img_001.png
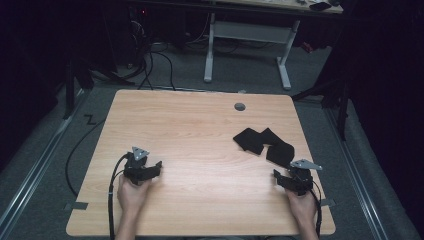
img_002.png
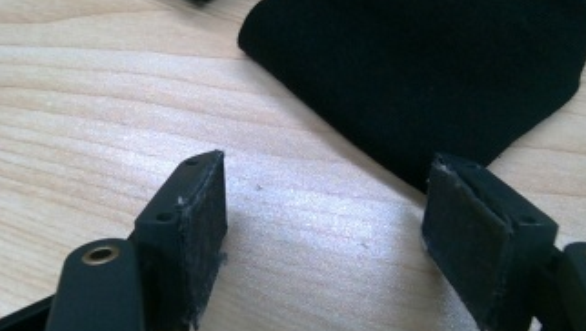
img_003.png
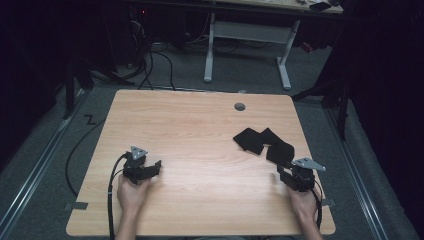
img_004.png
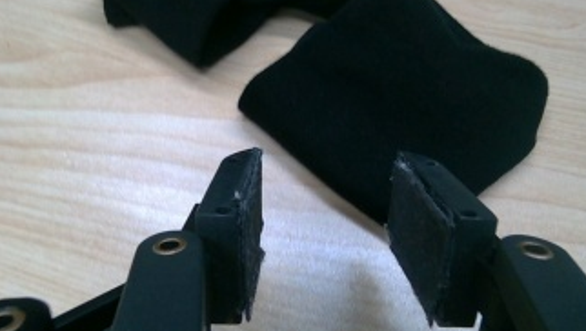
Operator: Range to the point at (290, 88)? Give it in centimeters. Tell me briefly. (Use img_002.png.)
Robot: About 12.9 centimetres.
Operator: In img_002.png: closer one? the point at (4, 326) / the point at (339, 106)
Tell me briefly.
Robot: Should be the point at (4, 326).
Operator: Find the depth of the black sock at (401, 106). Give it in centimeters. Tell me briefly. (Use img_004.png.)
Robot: 13.8 centimetres or so.
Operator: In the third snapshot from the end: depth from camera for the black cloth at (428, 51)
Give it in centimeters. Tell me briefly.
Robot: Around 12.4 centimetres.
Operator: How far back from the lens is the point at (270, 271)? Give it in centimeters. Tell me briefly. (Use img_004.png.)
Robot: Around 11.9 centimetres.
